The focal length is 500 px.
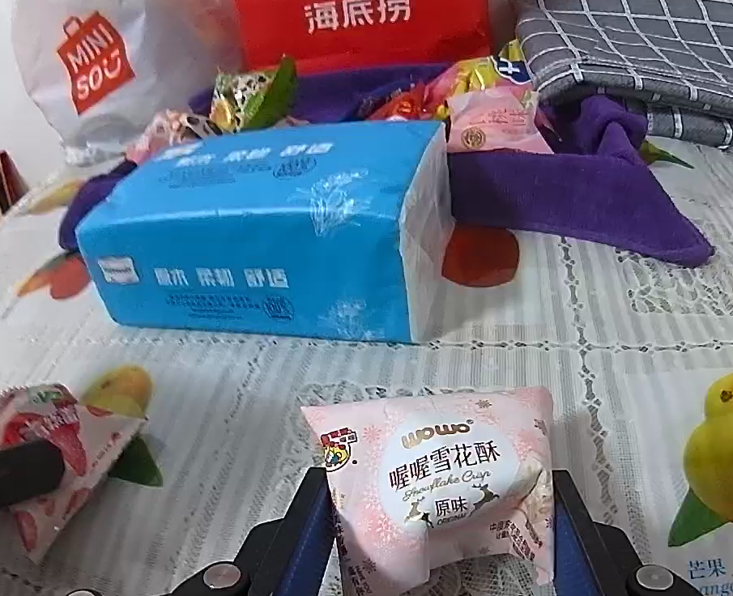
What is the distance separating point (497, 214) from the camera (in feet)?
0.763

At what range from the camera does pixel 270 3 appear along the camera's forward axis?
0.394 metres

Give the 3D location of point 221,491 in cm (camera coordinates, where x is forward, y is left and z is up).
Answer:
(14.6, 4.8, -5.9)

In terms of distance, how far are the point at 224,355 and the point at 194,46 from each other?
0.370 m

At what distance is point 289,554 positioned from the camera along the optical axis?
0.082 meters

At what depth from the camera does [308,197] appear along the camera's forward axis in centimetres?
16.5

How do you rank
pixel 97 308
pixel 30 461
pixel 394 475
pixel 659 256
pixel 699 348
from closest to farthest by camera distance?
1. pixel 394 475
2. pixel 30 461
3. pixel 699 348
4. pixel 659 256
5. pixel 97 308

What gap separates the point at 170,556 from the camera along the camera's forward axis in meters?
0.129

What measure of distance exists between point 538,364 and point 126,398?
162mm

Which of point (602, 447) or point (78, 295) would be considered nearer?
point (602, 447)

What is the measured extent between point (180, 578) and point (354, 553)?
0.064 metres

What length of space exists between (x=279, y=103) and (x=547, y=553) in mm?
297

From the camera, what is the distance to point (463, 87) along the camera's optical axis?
10.94 inches

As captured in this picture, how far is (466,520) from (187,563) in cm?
8.8

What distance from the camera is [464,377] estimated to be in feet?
0.544

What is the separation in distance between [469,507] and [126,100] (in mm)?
493

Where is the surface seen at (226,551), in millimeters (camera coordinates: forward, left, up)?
(128, 43, -71)

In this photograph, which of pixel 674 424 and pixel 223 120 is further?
pixel 223 120

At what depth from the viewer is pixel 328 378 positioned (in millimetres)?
177

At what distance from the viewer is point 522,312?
18.8cm

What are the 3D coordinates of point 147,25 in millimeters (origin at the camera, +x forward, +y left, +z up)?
(386, 211, 256)

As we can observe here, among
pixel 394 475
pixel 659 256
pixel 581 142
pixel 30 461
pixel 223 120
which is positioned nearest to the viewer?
pixel 394 475
